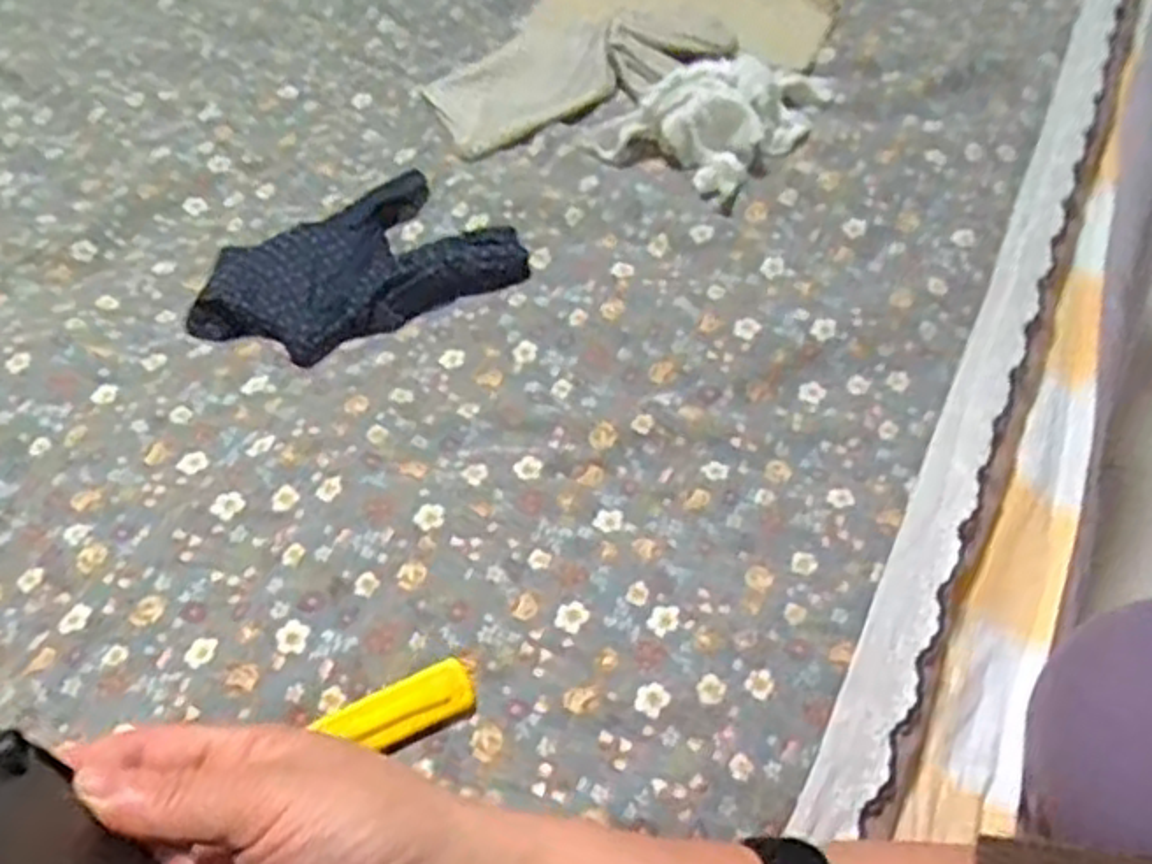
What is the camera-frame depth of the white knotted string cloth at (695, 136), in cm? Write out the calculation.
Opposite edges: (581, 144), (834, 93)
Physical size across the view ≈ 14.2 cm
Size in pixels = √((834 − 581)² + (144 − 93)²) = 258 px
Focal length ≈ 1030 px
Distance from the camera = focal length × physical size ÷ size in pixels = 1030 × 14.2 ÷ 258 = 56.7 cm
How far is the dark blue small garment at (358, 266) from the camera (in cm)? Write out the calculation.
Opposite edges: (216, 342), (506, 227)
Physical size across the view ≈ 16.0 cm
Size in pixels = √((506 − 216)² + (342 − 227)²) = 312 px
Distance from the camera = focal length × physical size ÷ size in pixels = 1030 × 16.0 ÷ 312 = 52.8 cm
